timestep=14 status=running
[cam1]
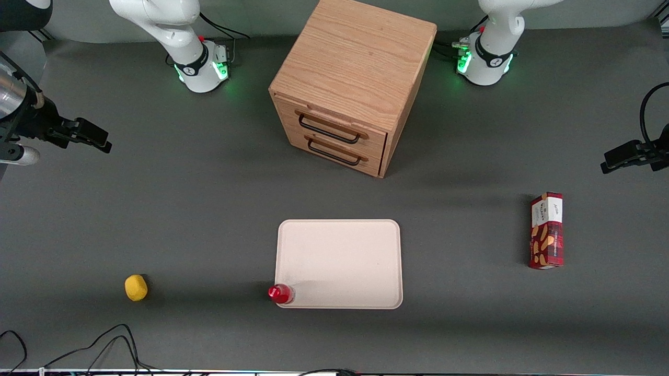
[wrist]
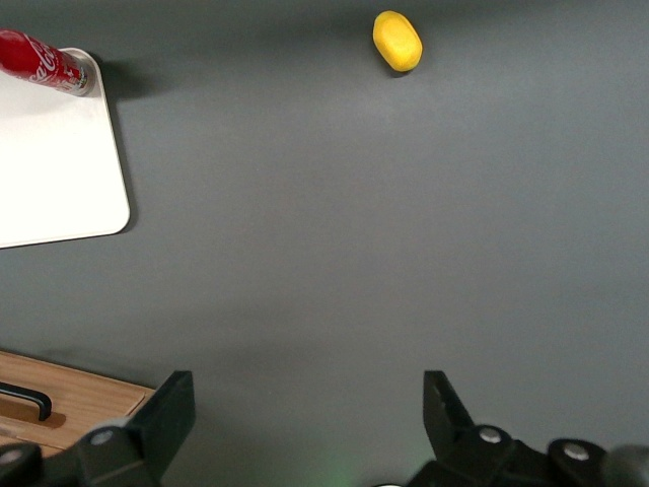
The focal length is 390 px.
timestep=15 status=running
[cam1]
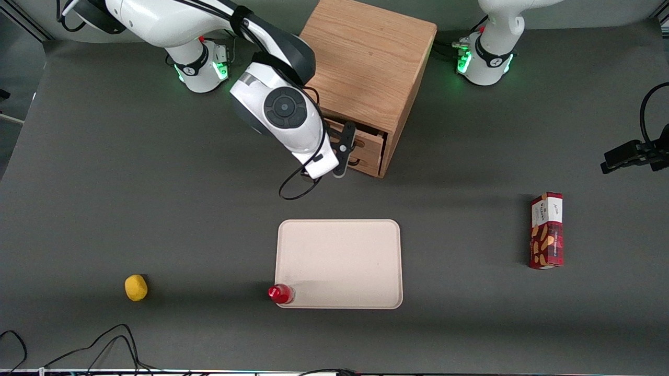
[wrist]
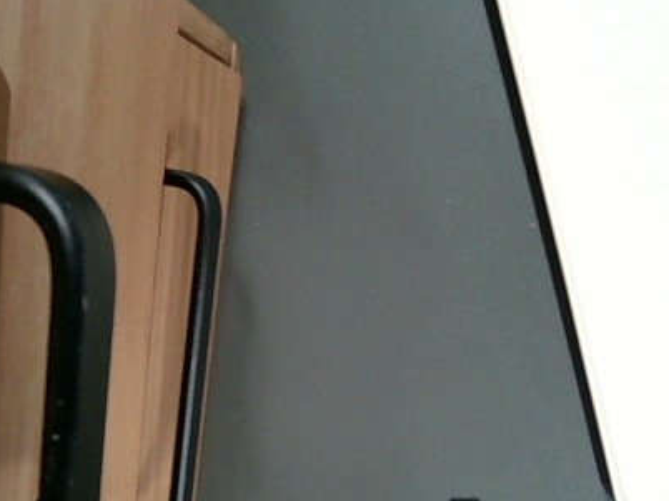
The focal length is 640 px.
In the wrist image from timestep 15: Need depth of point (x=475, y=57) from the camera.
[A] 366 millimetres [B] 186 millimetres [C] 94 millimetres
[A]
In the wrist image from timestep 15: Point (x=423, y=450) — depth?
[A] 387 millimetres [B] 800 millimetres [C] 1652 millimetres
[A]
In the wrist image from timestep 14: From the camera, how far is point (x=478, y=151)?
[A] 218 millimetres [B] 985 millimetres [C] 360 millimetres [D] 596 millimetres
[D]
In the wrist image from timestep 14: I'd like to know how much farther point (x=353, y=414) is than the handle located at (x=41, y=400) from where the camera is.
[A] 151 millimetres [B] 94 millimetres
[A]
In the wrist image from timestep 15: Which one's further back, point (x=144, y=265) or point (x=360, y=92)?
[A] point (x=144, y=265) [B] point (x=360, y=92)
[B]
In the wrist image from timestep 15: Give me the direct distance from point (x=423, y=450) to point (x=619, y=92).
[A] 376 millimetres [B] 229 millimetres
[B]
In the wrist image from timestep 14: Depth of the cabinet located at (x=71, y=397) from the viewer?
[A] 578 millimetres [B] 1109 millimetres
[A]
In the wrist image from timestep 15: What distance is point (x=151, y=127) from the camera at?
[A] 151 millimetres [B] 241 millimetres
[B]
